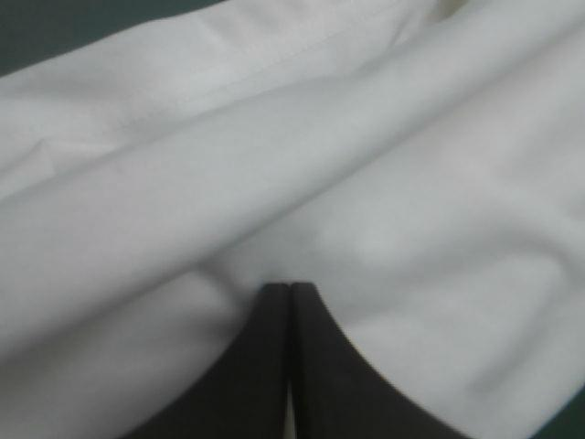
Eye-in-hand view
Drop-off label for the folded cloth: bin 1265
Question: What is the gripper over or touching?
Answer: White fabric

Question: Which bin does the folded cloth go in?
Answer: The folded cloth goes in bin 1265.

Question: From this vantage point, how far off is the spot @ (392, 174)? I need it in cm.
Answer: I'd say 14.3 cm.

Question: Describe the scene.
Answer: A piece of rumpled white fabric fills most of the view, with soft folds running diagonally across it. Dark green surface shows at the corners, and the dark, pointed tip of a gripper reaches in from the bottom edge.

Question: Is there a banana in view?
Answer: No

